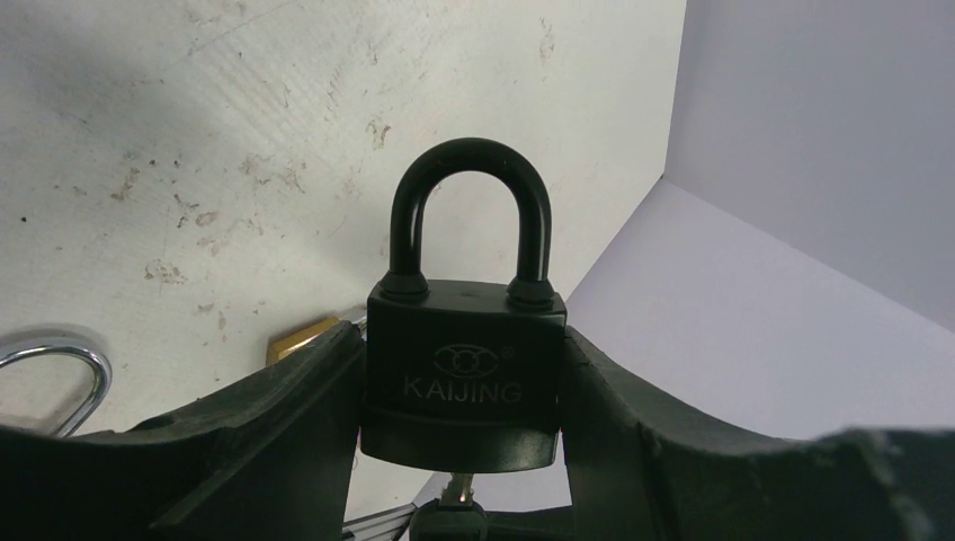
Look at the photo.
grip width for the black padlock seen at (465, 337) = 5.0 cm
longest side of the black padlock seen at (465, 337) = 8.6 cm
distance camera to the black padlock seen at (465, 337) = 12.1 cm
